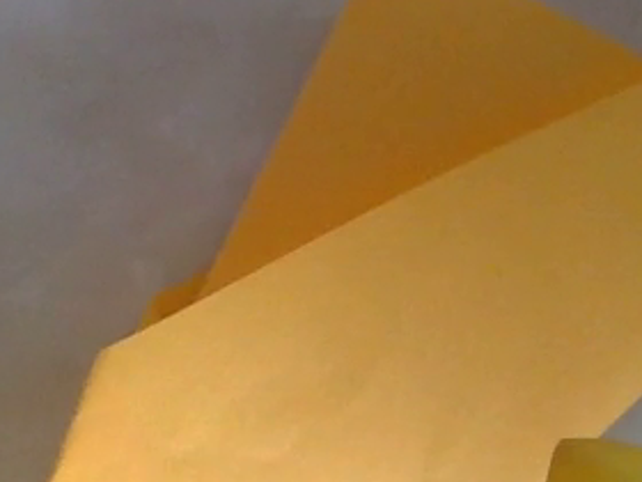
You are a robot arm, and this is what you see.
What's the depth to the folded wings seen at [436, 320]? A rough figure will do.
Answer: ~4 in
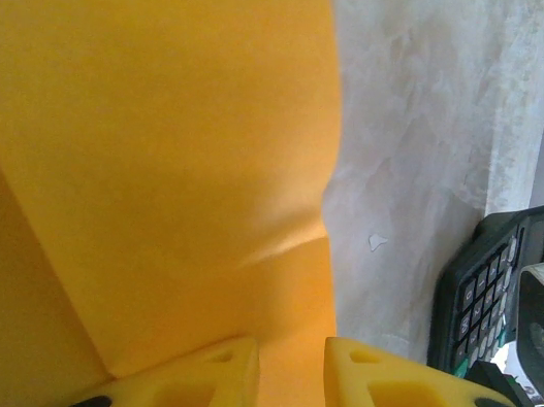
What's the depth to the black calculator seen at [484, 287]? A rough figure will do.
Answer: ~10 in
